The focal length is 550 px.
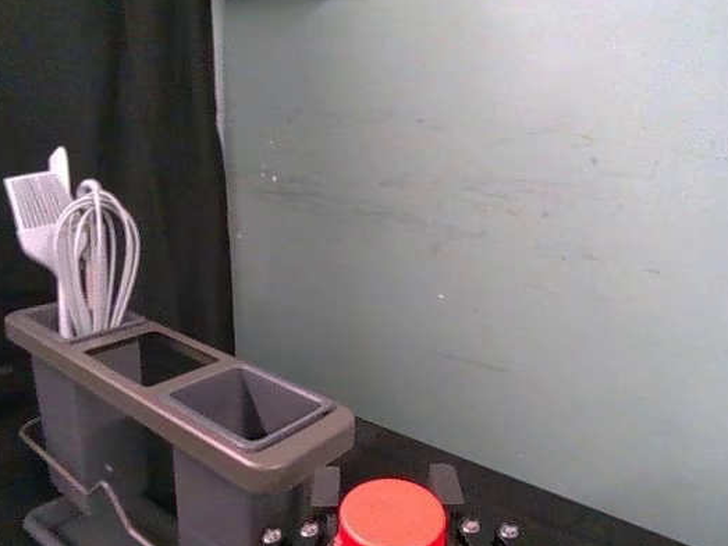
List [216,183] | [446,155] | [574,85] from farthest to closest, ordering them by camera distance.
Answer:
1. [216,183]
2. [446,155]
3. [574,85]

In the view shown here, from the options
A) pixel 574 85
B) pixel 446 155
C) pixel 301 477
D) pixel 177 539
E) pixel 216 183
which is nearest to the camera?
pixel 301 477

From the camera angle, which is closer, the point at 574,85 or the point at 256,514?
the point at 256,514

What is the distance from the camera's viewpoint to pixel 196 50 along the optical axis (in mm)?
880

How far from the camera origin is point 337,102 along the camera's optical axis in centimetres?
81.8

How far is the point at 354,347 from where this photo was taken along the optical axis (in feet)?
2.96

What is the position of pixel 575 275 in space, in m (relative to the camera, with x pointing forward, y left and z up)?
(0.688, -0.262, -0.003)

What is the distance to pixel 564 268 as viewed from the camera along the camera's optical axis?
0.69 metres

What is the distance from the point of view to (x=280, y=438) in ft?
0.71

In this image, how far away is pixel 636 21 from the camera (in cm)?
59.7

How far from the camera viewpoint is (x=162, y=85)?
872mm

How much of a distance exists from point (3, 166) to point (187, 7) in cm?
36.7

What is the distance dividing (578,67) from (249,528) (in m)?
0.61

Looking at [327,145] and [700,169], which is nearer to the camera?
[700,169]

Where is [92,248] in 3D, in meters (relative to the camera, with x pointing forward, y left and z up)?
(0.324, 0.163, 0.015)

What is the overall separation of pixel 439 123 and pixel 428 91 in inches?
1.78

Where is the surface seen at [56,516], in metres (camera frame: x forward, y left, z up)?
(0.367, 0.214, -0.169)

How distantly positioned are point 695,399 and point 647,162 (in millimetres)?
281

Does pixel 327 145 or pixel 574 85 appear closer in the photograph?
pixel 574 85

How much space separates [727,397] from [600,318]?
0.16 metres

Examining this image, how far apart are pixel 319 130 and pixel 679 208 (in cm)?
50.1

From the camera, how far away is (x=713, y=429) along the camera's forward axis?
2.102ft

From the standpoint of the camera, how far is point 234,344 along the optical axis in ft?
3.46
